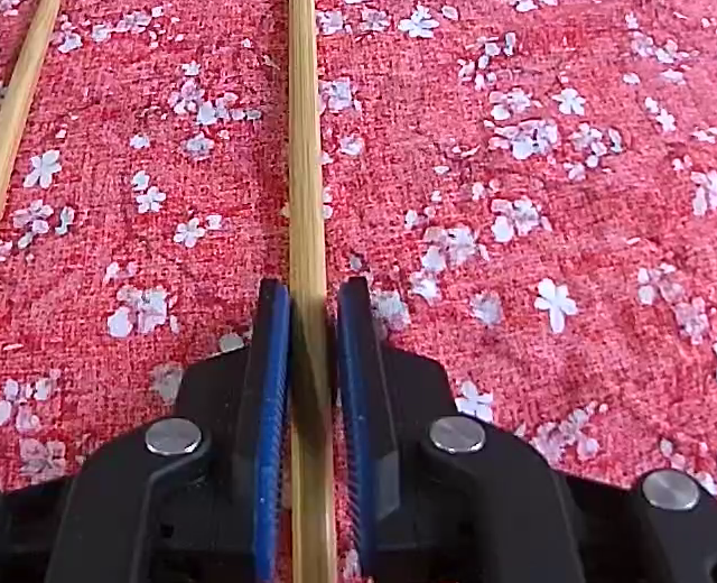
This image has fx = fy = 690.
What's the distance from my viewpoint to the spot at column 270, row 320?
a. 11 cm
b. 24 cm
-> a
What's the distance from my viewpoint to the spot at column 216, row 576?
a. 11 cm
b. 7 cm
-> b
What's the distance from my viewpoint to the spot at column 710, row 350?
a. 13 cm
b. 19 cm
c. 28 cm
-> a
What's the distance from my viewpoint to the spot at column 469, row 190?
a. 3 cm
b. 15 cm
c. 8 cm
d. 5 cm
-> b
